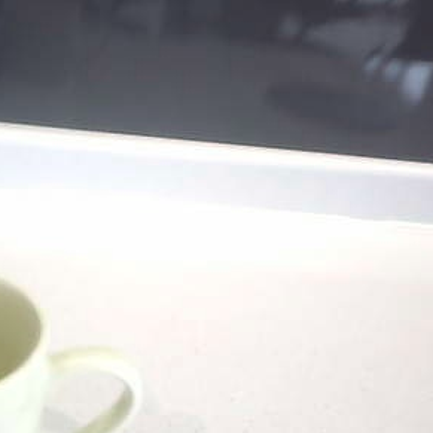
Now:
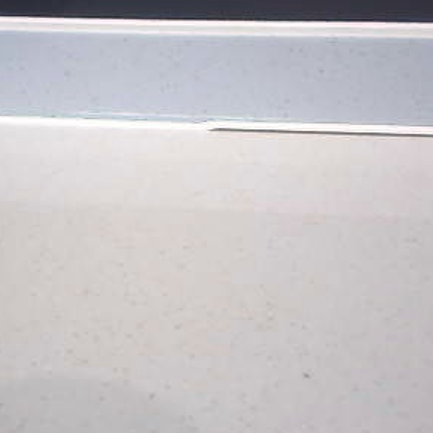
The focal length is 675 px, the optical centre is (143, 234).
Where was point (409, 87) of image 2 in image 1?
[248, 183]
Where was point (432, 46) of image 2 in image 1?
[261, 160]
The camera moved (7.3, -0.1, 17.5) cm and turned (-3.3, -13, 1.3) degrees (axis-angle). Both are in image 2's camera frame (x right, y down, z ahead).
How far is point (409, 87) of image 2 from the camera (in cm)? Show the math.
Match in image 1: (248, 183)
Lens distortion: small
With the camera's turn undone = (248, 183) rotated by (3.3, 13, -1.3) degrees = (413, 135)
Disparity in y = 135 - 87 = 48 px
Pixels from centre = 135 - 234 = -99 px
Depth = (focal length * move down - pixels from centre * move ahead) / disparity = (675 * (-0.1) - (-99) * 17.5) / 48 = (-67.5 - (-1732.5)) / 48 = 1665 / 48 = 34.7 cm
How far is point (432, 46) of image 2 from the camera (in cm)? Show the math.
Match in image 1: (261, 160)
Lens distortion: small
With the camera's turn undone = (261, 160) rotated by (3.3, 13, -1.3) degrees = (428, 109)
Disparity in y = 109 - 46 = 63 px
Pixels from centre = 109 - 234 = -125 px
Depth = (focal length * move down - pixels from centre * move ahead) / disparity = (675 * (-0.1) - (-125) * 17.5) / 63 = (-67.5 - (-2187.5)) / 63 = 2120 / 63 = 33.7 cm
